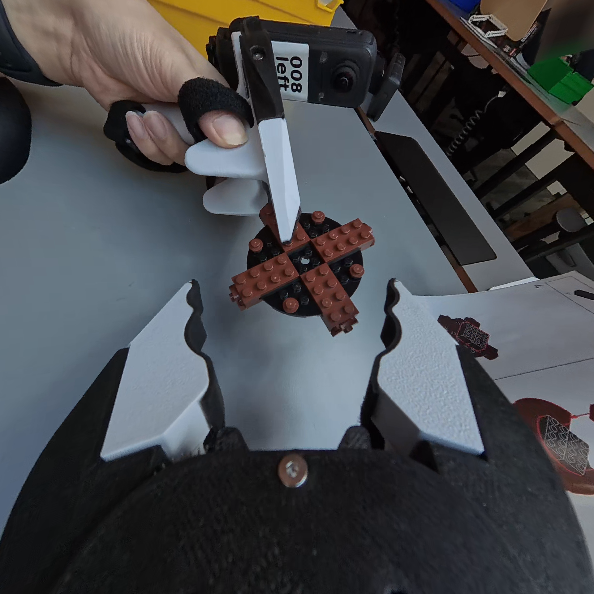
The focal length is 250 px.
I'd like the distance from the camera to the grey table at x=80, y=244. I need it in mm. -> About 166 millimeters.
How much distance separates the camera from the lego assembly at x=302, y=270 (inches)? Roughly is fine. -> I'd estimate 5 inches.
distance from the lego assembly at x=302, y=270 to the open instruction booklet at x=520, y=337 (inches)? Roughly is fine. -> It comes to 8 inches.
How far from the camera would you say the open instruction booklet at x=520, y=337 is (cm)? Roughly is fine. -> I'd estimate 21 centimeters.
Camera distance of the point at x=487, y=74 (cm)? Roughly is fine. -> Estimated at 128 centimeters.
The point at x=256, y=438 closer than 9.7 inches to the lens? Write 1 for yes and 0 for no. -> 1
